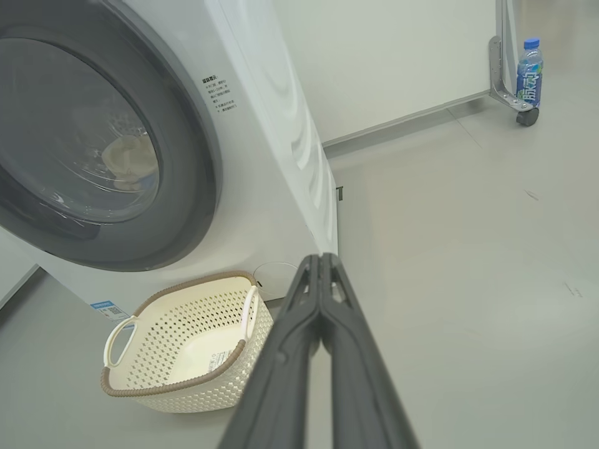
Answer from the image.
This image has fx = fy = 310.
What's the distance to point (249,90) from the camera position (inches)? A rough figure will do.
16 in or so.
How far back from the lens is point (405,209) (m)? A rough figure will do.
The camera is 0.78 m from point (405,209).
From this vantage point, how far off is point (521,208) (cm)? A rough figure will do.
Roughly 64 cm from the viewpoint.
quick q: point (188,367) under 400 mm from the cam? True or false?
False
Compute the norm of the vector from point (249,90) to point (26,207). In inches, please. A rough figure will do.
It's about 18 in.
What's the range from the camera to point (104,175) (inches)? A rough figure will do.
Roughly 24 in.
